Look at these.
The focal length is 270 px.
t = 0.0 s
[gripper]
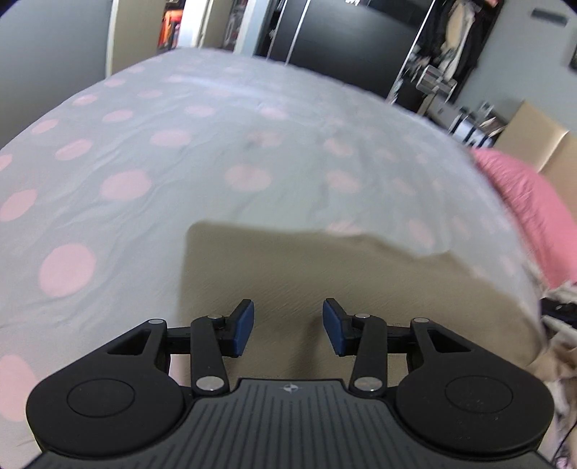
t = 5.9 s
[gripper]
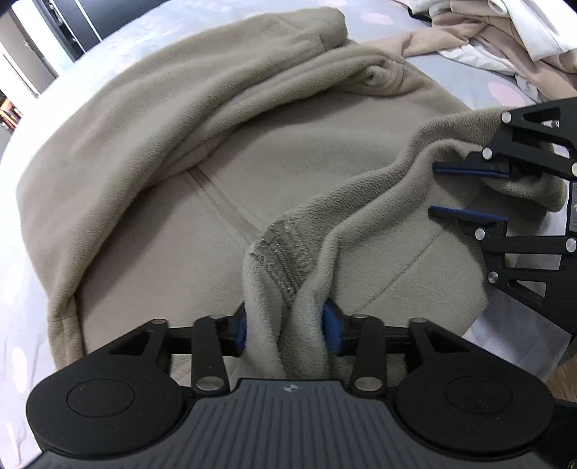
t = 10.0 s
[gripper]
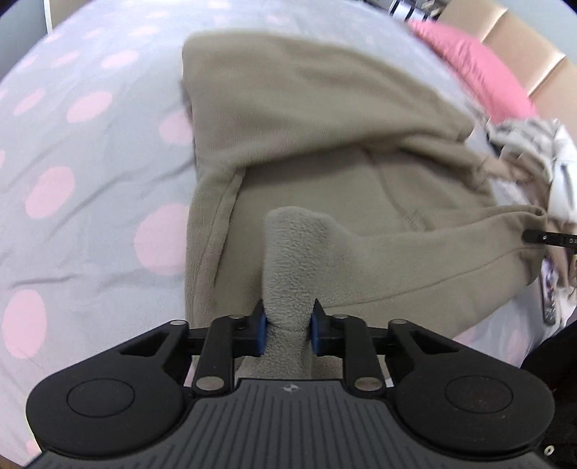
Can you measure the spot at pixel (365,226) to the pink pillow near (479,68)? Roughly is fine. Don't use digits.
one hundred eight centimetres
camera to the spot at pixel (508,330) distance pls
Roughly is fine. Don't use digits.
thirty centimetres
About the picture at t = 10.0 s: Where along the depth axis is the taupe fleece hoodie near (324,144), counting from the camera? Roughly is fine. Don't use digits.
twenty-six centimetres
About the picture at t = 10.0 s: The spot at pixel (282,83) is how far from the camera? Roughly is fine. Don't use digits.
twenty-six centimetres
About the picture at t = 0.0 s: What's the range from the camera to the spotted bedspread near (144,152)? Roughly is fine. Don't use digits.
thirty-nine centimetres
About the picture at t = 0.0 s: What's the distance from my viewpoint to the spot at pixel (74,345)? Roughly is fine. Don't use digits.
eighteen centimetres
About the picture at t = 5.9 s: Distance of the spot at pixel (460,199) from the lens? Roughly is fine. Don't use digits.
sixteen centimetres
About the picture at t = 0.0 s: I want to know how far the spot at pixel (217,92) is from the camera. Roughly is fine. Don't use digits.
sixty-three centimetres
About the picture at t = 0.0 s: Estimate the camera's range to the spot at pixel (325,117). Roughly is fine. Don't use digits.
seventy-one centimetres
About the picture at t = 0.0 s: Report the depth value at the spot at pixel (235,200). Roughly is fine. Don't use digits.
thirty-seven centimetres
